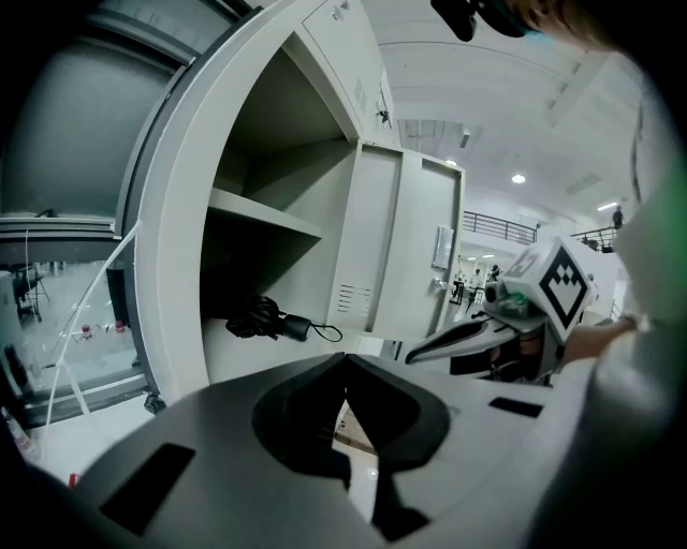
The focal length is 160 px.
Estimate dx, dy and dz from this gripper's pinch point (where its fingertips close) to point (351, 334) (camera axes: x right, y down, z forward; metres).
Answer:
(0.010, 0.076, 0.227)

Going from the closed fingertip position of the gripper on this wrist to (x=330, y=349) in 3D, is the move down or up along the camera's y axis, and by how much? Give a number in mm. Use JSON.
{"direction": "down", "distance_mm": 125}

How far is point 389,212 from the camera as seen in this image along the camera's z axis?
31.2cm

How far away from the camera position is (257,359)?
7.86 inches

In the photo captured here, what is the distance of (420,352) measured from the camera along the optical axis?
161 mm

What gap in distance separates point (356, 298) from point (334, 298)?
0.048 metres

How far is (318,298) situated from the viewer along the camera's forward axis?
14.13 inches

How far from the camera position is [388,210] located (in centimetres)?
31.2

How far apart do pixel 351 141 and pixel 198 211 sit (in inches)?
13.46

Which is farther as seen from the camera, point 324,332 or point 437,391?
point 324,332

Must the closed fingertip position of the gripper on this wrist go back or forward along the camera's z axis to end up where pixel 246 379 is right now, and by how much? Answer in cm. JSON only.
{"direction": "back", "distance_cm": 4.6}

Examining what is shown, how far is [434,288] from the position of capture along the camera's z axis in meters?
0.332

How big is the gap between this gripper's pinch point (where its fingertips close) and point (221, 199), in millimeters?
194

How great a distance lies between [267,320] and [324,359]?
0.211m

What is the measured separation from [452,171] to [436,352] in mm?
383

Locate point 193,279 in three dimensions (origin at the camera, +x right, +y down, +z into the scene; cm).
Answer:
(-10.5, 0.4, 9.0)

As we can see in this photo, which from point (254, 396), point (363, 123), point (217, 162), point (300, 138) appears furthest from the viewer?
point (300, 138)

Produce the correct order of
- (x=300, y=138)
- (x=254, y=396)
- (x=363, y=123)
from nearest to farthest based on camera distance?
(x=254, y=396) → (x=363, y=123) → (x=300, y=138)

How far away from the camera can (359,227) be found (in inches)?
12.69

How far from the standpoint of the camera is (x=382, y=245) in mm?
320

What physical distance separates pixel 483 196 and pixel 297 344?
23.512 feet

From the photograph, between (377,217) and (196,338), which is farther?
(377,217)

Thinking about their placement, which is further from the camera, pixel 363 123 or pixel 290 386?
pixel 363 123

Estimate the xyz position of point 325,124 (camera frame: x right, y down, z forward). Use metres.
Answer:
(-0.036, -0.308, 0.262)

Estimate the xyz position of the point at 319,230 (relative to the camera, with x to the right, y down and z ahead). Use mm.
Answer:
(-50, -93, 331)

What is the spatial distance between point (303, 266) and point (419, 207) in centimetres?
28.9

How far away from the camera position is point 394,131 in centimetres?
57.0
